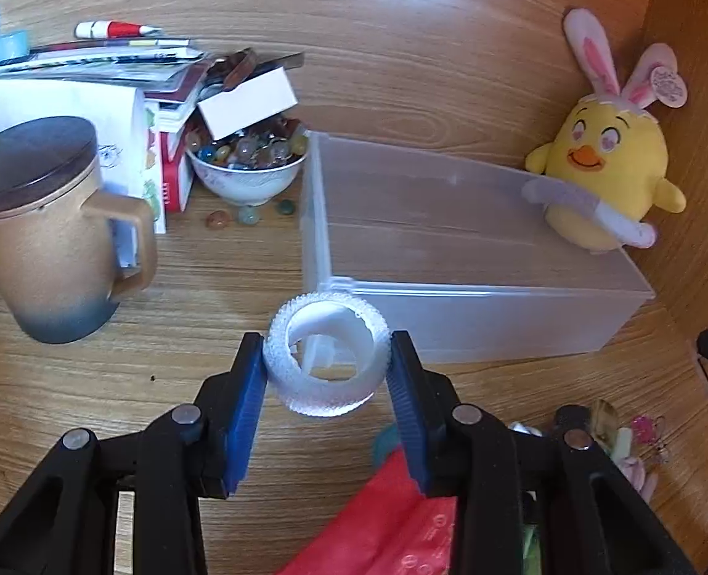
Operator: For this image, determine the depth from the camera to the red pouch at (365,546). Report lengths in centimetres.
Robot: About 12.7 centimetres
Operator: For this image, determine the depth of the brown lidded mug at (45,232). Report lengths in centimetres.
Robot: About 13.1 centimetres
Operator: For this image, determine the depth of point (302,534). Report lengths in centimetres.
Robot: About 15.1 centimetres
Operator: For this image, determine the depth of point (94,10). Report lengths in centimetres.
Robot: About 21.0 centimetres
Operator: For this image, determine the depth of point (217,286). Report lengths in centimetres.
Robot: About 24.7 centimetres
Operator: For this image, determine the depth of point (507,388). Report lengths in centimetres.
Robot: About 23.6 centimetres
